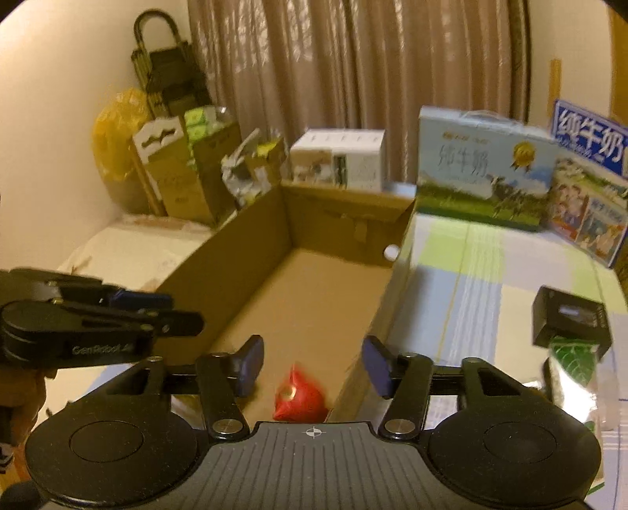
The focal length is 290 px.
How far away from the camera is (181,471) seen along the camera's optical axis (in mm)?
41

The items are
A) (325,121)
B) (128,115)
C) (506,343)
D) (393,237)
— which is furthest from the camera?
(325,121)

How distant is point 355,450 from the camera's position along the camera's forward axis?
0.051 metres

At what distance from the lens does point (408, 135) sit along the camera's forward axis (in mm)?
1298

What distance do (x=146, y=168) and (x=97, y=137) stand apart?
1.374 ft

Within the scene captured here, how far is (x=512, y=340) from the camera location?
1.037 ft

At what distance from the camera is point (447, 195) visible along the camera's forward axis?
19.96 inches

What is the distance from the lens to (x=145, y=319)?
0.479ft

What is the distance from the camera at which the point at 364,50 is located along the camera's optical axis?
3.516ft

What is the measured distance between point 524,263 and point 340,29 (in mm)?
1304

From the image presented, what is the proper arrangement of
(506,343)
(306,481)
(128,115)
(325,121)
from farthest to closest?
1. (325,121)
2. (128,115)
3. (506,343)
4. (306,481)

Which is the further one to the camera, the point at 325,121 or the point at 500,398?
the point at 325,121

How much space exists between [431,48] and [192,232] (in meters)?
1.377

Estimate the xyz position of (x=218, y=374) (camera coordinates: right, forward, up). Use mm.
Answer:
(-29, 83, -31)

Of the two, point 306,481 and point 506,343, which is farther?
point 506,343

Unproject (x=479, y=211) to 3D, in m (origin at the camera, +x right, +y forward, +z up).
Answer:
(0.325, 0.499, 0.118)

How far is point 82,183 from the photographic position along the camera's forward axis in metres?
1.151

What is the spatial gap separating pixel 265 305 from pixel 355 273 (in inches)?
5.60

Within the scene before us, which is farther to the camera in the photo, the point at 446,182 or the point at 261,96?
the point at 261,96

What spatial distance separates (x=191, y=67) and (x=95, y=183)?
37.79 inches

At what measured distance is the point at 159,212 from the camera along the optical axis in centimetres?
128.6

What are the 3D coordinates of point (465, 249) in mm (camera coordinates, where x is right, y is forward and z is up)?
(266, 465, 40)

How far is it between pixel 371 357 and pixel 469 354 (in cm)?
27.4
